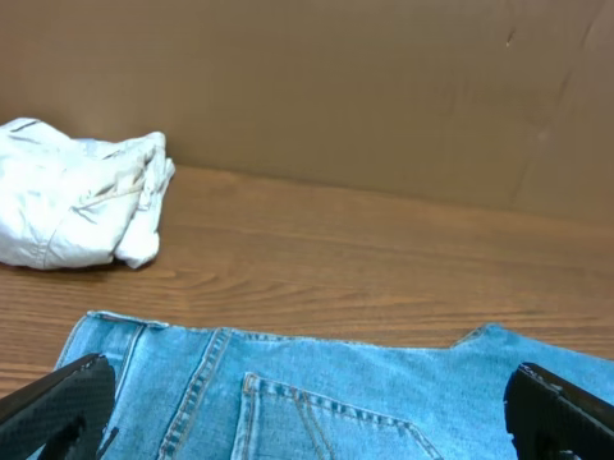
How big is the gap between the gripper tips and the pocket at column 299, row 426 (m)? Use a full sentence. Measured from the fingertips, the pocket at column 299, row 426 is 0.197 meters away.
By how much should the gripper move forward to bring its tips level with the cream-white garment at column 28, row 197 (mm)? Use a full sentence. Projected onto the approach axis, the distance from the fingertips to the cream-white garment at column 28, row 197 comes to 266 millimeters.
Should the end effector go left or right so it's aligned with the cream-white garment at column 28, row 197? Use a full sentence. To reach the cream-white garment at column 28, row 197, the hand has to go left.
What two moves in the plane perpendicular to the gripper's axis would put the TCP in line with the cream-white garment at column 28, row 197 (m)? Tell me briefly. Move the gripper 0.251 meters left and 0.060 meters down.
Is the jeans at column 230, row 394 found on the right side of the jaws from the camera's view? no
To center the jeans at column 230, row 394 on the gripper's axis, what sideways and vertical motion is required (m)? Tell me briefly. You'd move 0.056 meters left and 0.151 meters down.
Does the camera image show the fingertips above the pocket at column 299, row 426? Yes.
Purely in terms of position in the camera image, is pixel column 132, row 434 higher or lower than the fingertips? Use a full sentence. In the camera image, pixel column 132, row 434 appears lower than the fingertips.
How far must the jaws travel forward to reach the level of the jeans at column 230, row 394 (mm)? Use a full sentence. Measured along the approach axis, the fingertips are short of the jeans at column 230, row 394 by 133 millimeters.
